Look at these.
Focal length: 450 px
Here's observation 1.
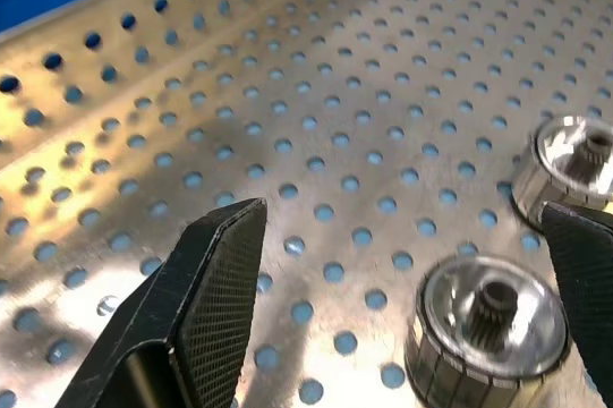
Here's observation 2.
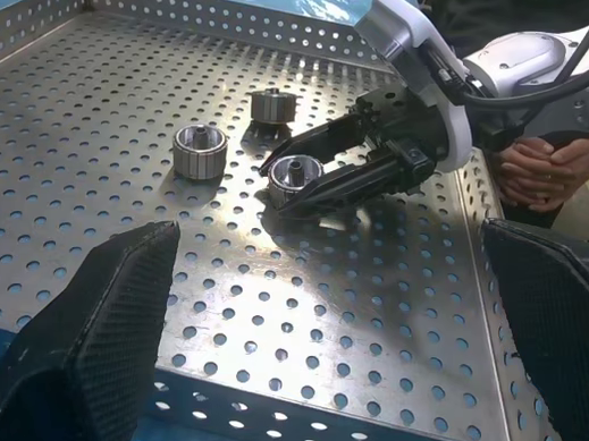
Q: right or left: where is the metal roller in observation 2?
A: Left
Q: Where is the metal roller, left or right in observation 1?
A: Right
